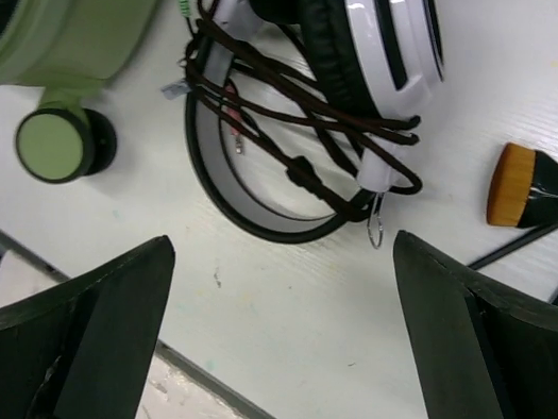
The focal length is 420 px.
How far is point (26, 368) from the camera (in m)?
0.069
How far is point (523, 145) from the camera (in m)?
0.244
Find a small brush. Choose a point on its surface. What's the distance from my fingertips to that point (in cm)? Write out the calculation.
Where the fingertips would meet: pixel (282, 243), depth ≈ 14.9 cm
Small brush: pixel (530, 186), depth ≈ 21.9 cm
Forward = object depth − fingertip depth = 21.9 − 14.9 = 7.0 cm
Right of the fingertips ≈ 12.8 cm
Down from the fingertips ≈ -2.1 cm
Straight-line distance = √(forward² + right² + down²) = √(7.0² + 12.8² + (-2.1)²) = 14.7 cm
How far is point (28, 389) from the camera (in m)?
0.070
